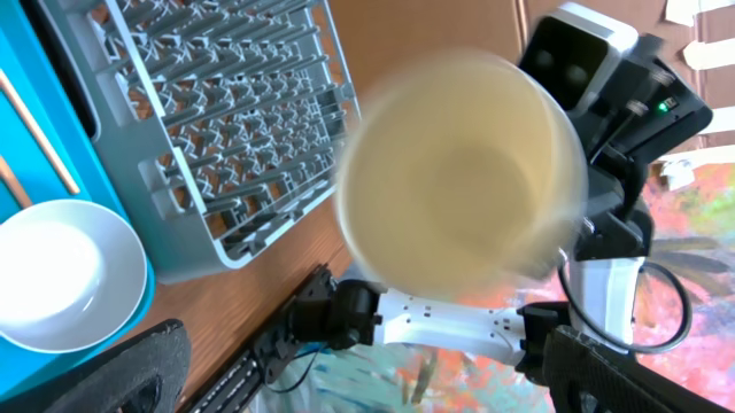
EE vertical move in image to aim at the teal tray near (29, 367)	down
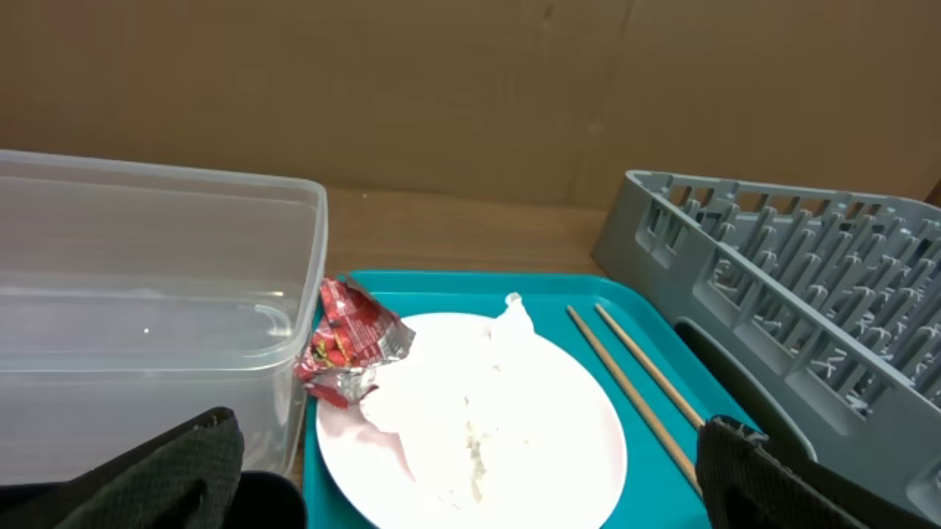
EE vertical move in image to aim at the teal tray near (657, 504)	down
